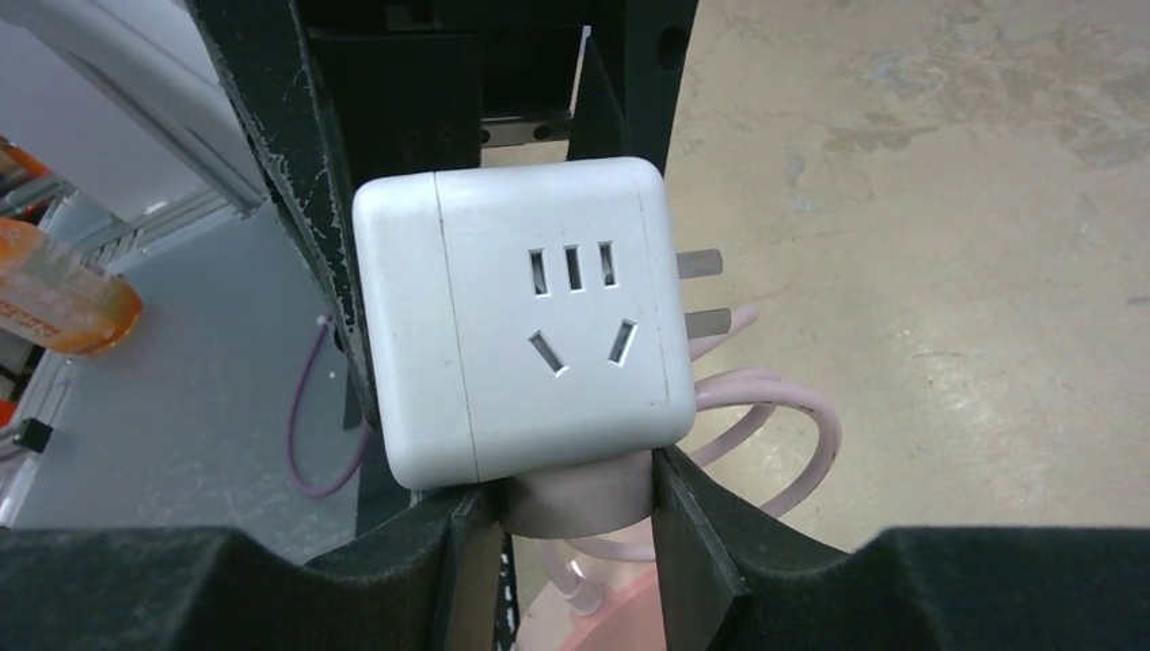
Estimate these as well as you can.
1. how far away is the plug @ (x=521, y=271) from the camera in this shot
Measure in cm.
Maybe 10.3 cm.
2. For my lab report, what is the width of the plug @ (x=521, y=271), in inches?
Somewhere near 2.2 in.
